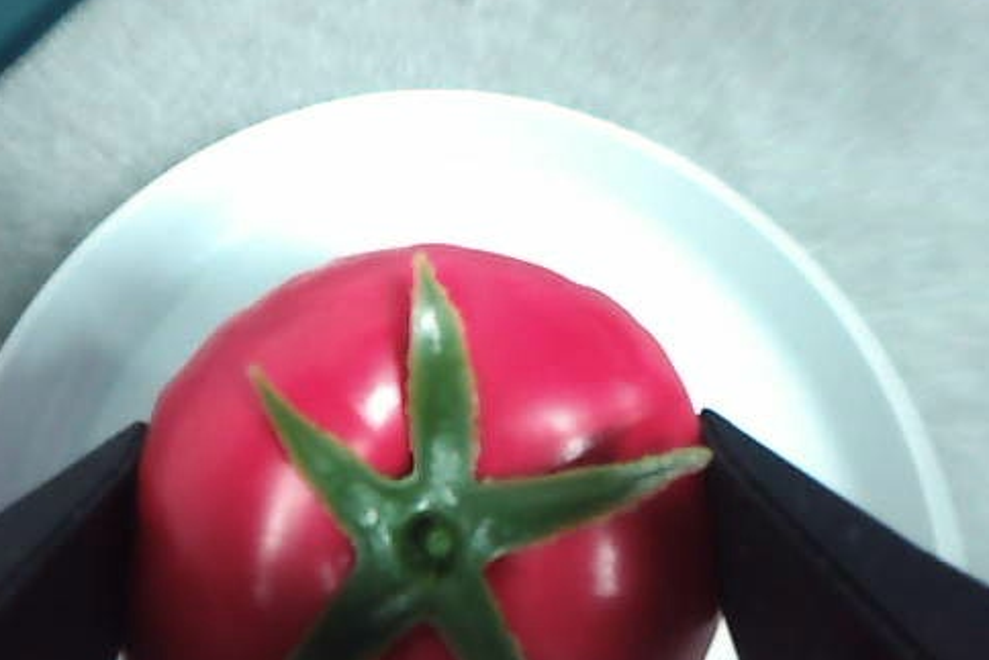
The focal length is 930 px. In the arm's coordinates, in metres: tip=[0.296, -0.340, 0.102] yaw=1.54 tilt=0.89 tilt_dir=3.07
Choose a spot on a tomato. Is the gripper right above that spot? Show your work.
Tomato: at (374, 426)
Spot straight below the gripper: (435, 442)
Gap right in the image: about -0.008 m
Gap up in the image: about -0.002 m
Image right, in the arm's axes = (cos(yaw), sin(yaw)) = (cos(1.54), sin(1.54)) = (0.031, 1.000)
Image up, in the arm's axes = (-sin(yaw), cos(yaw)) = (-1.000, 0.031)
Move = gap right * image right + gap up * image up = -0.008 * (0.031, 1.000) + (-0.002) * (-1.000, 0.031) = (0.002, -0.008) m
Target = tip + move = (0.296, -0.340) + (0.002, -0.008) = (0.298, -0.348) m
Distance to move = sqrt(0.002^2 + (-0.008)^2) = 0.008 m
Lined up (within 0.02 m)? 0.008 < 0.02, so yes
